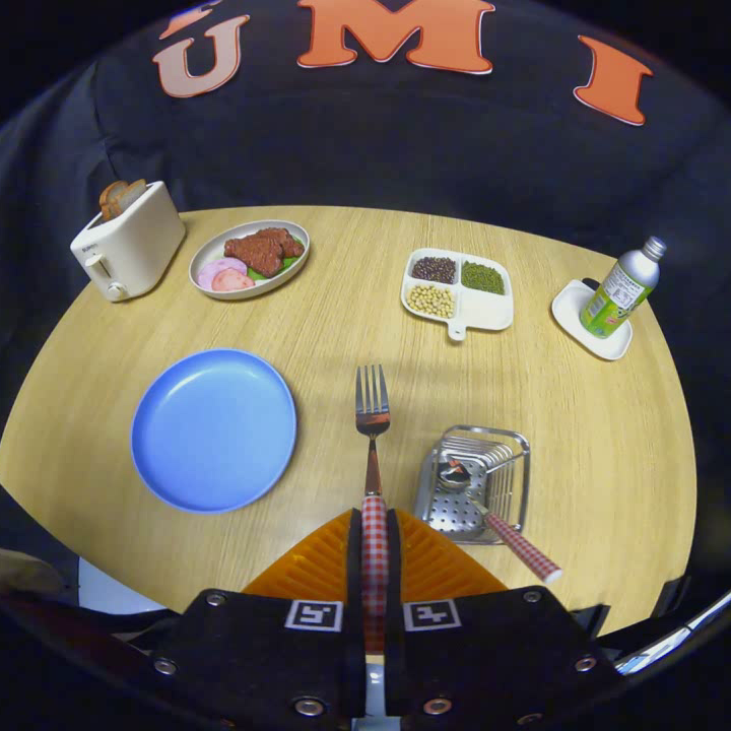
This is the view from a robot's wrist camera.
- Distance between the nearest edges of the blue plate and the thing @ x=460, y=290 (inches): 7.1
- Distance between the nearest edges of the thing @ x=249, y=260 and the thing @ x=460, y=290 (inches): 5.7
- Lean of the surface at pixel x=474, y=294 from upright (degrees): 87
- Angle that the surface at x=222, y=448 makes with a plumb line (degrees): 90
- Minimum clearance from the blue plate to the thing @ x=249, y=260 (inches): 3.8
